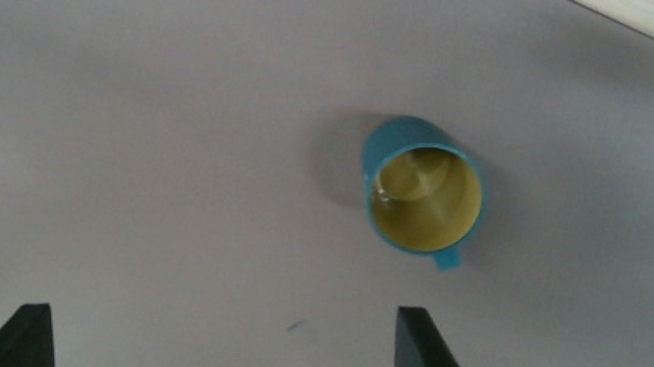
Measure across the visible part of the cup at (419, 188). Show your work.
Real size ≈ 9.5 cm
Opposite edges: (392, 243), (446, 134)
Size in pixels = sqrt((446 - 392)^2 + (243 - 134)^2) = 122 px
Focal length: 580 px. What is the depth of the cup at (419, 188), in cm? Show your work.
Distance from the camera = focal length * real size / size in pixels = 580 * 9.5 / 122 = 45.2 cm
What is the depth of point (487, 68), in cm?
47.5
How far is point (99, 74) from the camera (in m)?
0.512
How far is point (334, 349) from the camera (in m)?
0.543
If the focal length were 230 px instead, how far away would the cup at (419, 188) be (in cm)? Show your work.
Distance from the camera = focal length * real size / size in pixels = 230 * 9.5 / 122 = 17.9 cm
